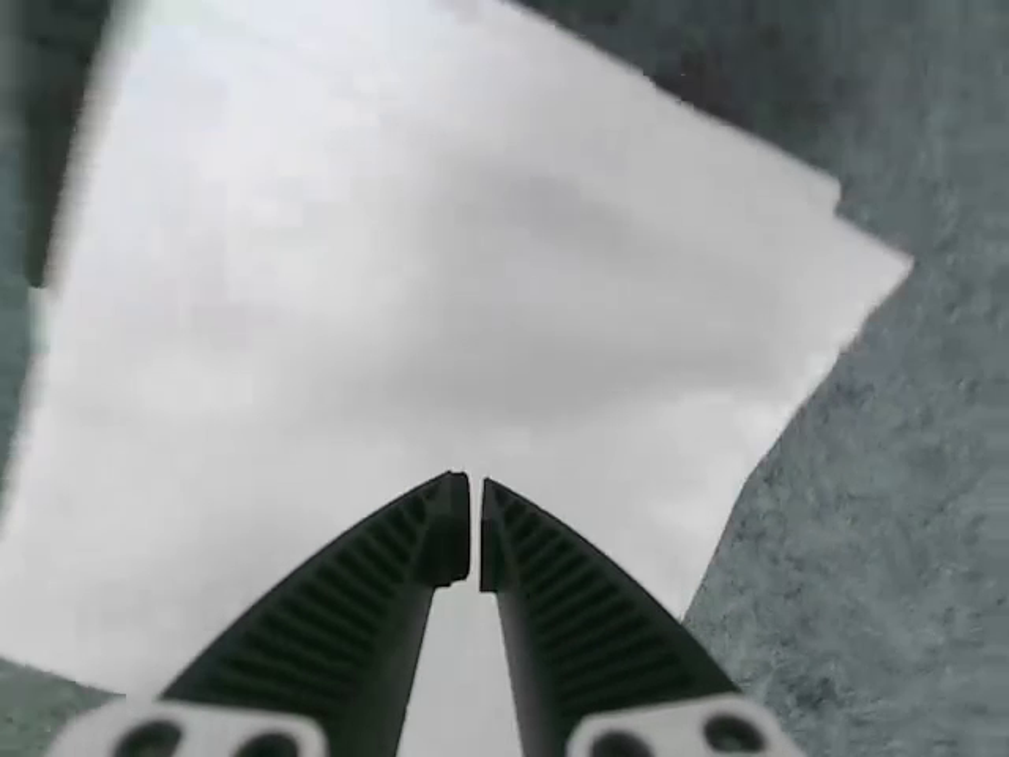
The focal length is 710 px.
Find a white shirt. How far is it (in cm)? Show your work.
Position in the image: (428, 302)
Endpoints: (46, 287), (767, 449)
Apparent span = sqrt((767 - 46)**2 + (449 - 287)**2) = 739 px
Physical span ~ 19.6 cm
Distance = focal length * physical span / apparent span = 710 * 19.6 / 739 = 18.8 cm
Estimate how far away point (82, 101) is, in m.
0.166
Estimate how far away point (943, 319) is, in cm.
19.9
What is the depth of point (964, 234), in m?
0.193
